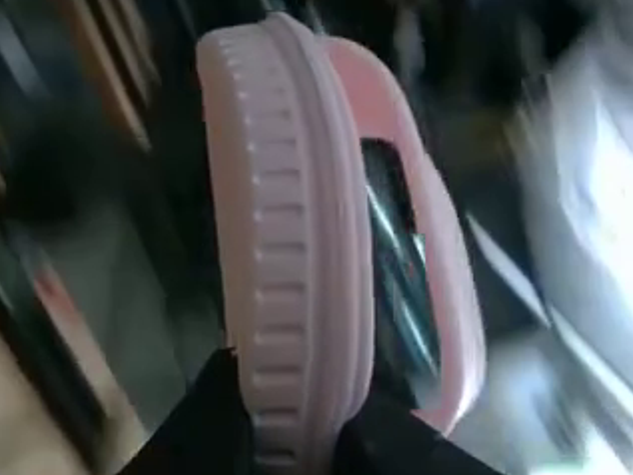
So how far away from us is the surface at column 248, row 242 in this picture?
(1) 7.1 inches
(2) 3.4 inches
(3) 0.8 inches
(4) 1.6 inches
2
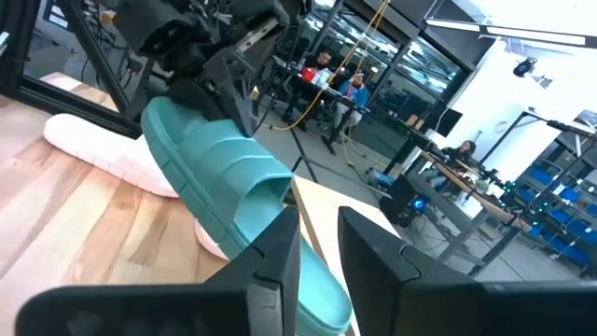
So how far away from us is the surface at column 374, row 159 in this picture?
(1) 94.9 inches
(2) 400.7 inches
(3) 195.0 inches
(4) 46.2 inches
3
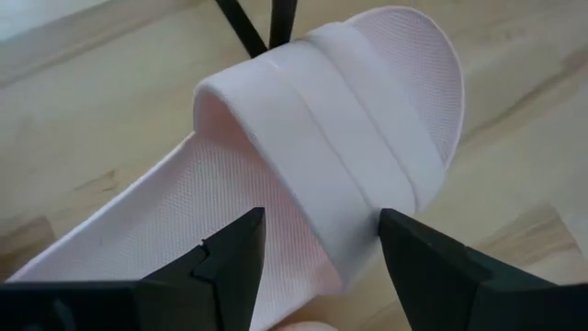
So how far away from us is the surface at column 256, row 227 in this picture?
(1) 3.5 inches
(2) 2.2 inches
1
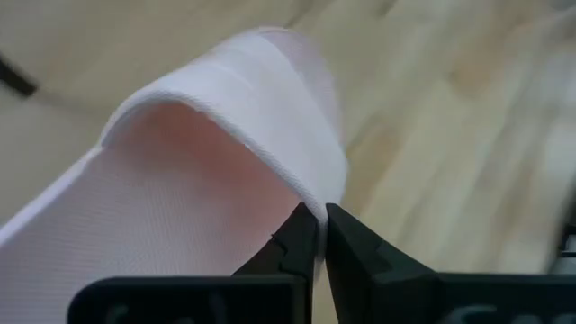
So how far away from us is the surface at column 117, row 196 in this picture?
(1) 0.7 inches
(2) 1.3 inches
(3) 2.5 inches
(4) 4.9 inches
4
